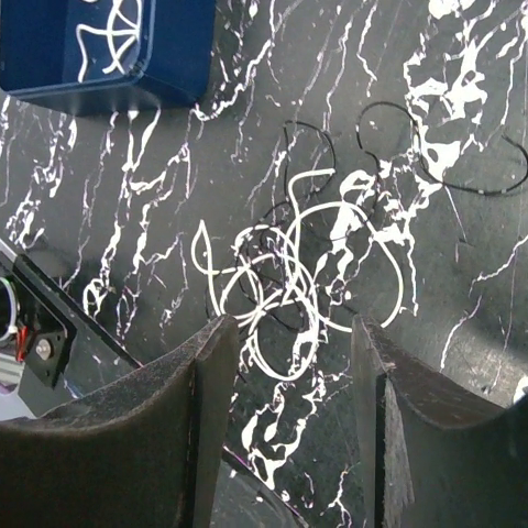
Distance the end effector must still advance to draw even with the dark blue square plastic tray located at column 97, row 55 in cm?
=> 33cm.
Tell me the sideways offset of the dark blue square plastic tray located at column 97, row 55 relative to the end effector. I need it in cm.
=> Left: 18cm.
